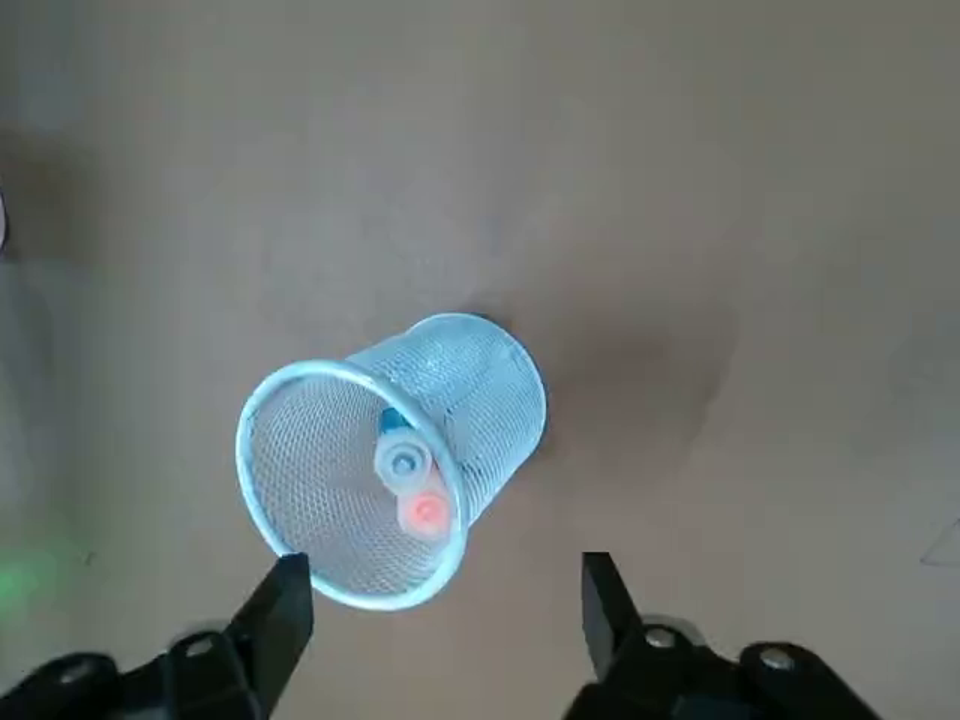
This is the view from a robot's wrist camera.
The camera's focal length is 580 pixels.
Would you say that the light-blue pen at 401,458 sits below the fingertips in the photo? No.
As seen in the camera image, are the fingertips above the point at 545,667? Yes.
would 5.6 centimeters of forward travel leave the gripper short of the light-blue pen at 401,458 No.
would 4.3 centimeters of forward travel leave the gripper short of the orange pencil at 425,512 No.
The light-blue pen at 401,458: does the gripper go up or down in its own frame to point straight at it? It's up.
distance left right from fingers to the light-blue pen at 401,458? Roughly 1.7 centimeters to the left.
